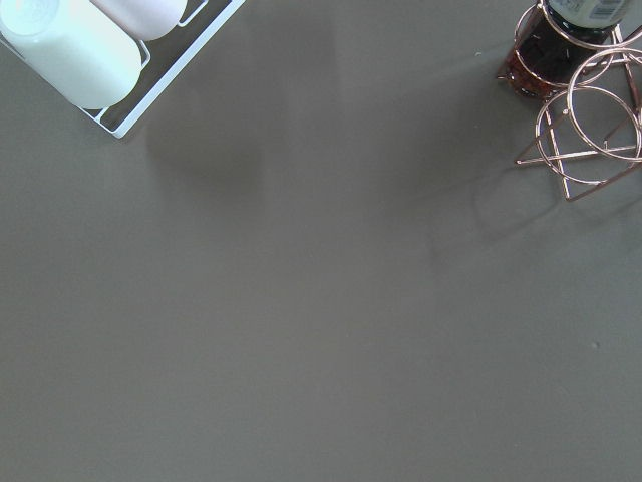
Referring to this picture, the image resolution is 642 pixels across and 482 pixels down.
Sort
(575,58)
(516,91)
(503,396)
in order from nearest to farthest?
(575,58) → (503,396) → (516,91)

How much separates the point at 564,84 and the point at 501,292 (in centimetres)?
19.5

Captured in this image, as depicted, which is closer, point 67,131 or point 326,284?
point 326,284

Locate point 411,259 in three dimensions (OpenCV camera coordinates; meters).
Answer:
(0.085, 0.015, 0.438)

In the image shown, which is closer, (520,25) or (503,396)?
(503,396)

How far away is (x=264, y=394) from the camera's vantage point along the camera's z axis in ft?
1.39

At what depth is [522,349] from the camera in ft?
1.38

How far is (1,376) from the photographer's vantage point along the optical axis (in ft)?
1.43

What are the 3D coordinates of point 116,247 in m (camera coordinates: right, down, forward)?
(-0.198, 0.004, 0.452)

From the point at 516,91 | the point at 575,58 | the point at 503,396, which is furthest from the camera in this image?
the point at 516,91

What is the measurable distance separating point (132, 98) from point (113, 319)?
0.726ft

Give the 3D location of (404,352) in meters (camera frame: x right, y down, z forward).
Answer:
(0.076, 0.099, 0.424)

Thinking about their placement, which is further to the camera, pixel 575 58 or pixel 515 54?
pixel 515 54

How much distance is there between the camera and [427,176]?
45.0 cm

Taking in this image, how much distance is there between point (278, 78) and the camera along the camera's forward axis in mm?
473

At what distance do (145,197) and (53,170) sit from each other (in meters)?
0.10

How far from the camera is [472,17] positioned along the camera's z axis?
1.556 feet

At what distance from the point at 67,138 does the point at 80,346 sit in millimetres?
209

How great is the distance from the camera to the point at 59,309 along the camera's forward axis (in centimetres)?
44.5

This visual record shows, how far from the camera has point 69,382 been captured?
1.420 ft

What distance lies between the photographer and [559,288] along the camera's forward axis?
1.402 feet

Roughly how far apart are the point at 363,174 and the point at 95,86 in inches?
9.53

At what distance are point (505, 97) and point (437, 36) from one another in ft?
0.30
